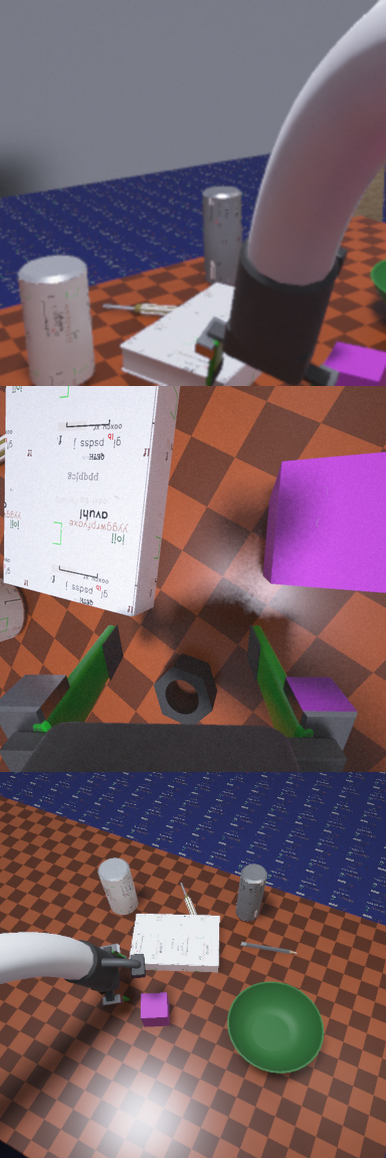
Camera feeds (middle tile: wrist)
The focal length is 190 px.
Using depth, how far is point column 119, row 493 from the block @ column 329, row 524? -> 11.6 cm
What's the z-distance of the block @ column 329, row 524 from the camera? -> 7.3 cm
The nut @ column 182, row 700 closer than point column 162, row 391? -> No
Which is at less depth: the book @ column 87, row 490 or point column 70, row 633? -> The book @ column 87, row 490
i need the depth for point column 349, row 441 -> 10.8 cm
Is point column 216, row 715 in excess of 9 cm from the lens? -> Yes
